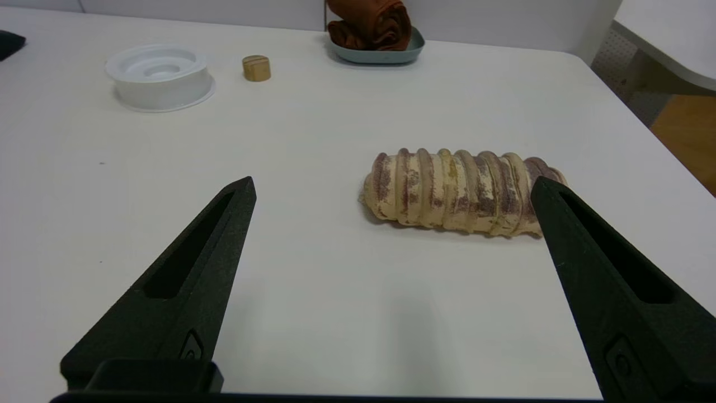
(1) How far back from the lens is point (413, 239), in m?
Solution: ~0.266 meters
(2) distance from camera to point (246, 46), in m?
Solution: ~0.521 meters
(3) Let me know whether point (369, 337) is farther from the camera than 0.34 meters. True or false?
Solution: false
(4) Point (23, 309) is less than 0.48 meters from camera, true? True or false?
Solution: true
